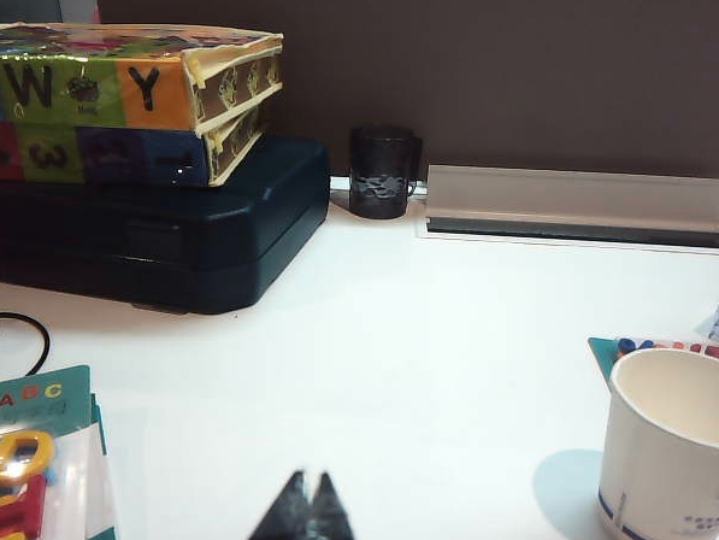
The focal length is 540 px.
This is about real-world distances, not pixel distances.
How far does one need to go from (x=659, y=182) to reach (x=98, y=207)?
631 mm

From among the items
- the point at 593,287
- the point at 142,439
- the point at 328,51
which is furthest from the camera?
the point at 328,51

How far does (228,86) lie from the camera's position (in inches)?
19.37

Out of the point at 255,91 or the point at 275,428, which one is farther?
the point at 255,91

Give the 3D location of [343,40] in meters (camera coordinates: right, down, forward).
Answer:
(-0.019, -0.275, 0.661)

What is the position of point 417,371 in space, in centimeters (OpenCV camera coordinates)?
(4.2, 7.4, 39.8)

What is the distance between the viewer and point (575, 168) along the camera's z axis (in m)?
0.712

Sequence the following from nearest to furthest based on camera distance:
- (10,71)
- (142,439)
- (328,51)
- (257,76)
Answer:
(142,439) < (10,71) < (257,76) < (328,51)

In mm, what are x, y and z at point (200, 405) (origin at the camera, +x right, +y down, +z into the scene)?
(-104, 89, 359)

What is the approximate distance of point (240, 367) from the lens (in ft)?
1.301

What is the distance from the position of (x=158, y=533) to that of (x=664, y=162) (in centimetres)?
70.2

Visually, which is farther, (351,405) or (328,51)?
(328,51)

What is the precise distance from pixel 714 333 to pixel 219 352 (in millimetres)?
397

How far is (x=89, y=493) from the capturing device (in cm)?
26.7

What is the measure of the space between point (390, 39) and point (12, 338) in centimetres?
50.3

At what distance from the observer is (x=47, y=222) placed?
0.456m

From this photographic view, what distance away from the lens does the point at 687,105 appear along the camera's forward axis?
66.4cm

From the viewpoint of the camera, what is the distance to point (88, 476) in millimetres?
272

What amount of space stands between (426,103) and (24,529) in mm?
600

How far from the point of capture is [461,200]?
2.326 feet

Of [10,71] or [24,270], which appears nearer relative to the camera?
[10,71]

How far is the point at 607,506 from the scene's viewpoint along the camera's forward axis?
0.902 feet

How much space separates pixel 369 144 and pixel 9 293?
0.393 meters
